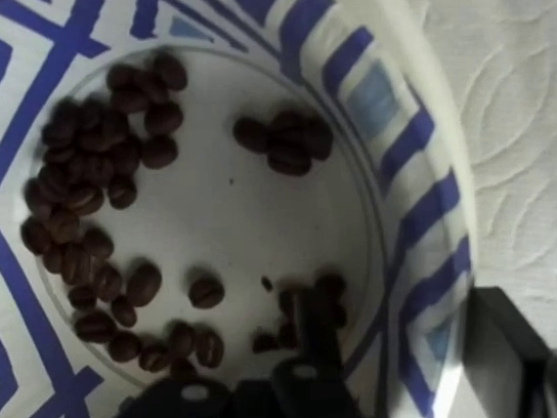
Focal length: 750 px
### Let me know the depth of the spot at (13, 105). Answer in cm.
19.6 centimetres

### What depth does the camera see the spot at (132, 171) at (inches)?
7.8 inches

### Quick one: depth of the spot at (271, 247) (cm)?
19.4 centimetres

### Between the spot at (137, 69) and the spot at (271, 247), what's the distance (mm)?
56 millimetres

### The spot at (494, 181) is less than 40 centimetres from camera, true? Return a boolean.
true

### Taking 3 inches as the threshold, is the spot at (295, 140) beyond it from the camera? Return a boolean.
true

